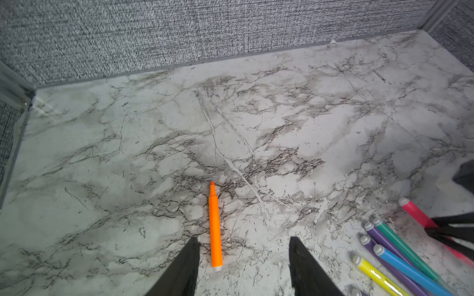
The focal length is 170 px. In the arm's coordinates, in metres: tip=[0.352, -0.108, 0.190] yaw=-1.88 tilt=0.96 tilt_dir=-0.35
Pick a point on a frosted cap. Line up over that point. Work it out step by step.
Frosted cap: at (379, 249)
Where the gripper would land: (236, 245)
Offset right in the image ≈ 0.209 m
Offset up in the image ≈ -0.006 m
Image right, in the arm's axes = (cos(yaw), sin(yaw)) = (cos(-1.88), sin(-1.88)) = (-0.304, -0.953)
Image up, in the arm's axes = (-sin(yaw), cos(yaw)) = (0.953, -0.304)
Move = offset right × image right + offset up × image up = 0.209 × (-0.304, -0.953) + (-0.006) × (0.953, -0.304) = (-0.069, -0.197) m
Goal = tip + move = (0.352, -0.108) + (-0.069, -0.197) = (0.283, -0.305) m
Length of the move = √((-0.069)² + (-0.197)²) = 0.209 m
Lined up before moving (within 0.02 m)? 0.209 ≥ 0.02, so no
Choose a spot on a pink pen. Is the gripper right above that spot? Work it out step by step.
Pink pen: at (405, 202)
Where the gripper would land: (236, 245)
Offset right in the image ≈ 0.276 m
Offset up in the image ≈ 0.056 m
Image right, in the arm's axes = (cos(yaw), sin(yaw)) = (cos(-1.88), sin(-1.88)) = (-0.304, -0.953)
Image up, in the arm's axes = (-sin(yaw), cos(yaw)) = (0.953, -0.304)
Move = offset right × image right + offset up × image up = 0.276 × (-0.304, -0.953) + 0.056 × (0.953, -0.304) = (-0.031, -0.280) m
Goal = tip + move = (0.352, -0.108) + (-0.031, -0.280) = (0.321, -0.388) m
Length of the move = √((-0.031)² + (-0.280)²) = 0.282 m
Lined up (within 0.02 m)? 0.282 ≥ 0.02, so no
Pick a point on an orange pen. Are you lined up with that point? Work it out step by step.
Orange pen: at (214, 221)
Where the gripper would land: (236, 245)
Offset right in the image ≈ -0.035 m
Offset up in the image ≈ 0.032 m
Image right, in the arm's axes = (cos(yaw), sin(yaw)) = (cos(-1.88), sin(-1.88)) = (-0.304, -0.953)
Image up, in the arm's axes = (-sin(yaw), cos(yaw)) = (0.953, -0.304)
Move = offset right × image right + offset up × image up = -0.035 × (-0.304, -0.953) + 0.032 × (0.953, -0.304) = (0.041, 0.024) m
Goal = tip + move = (0.352, -0.108) + (0.041, 0.024) = (0.393, -0.084) m
Length of the move = √(0.041² + 0.024²) = 0.048 m
Lined up (within 0.02 m)? 0.048 ≥ 0.02, so no
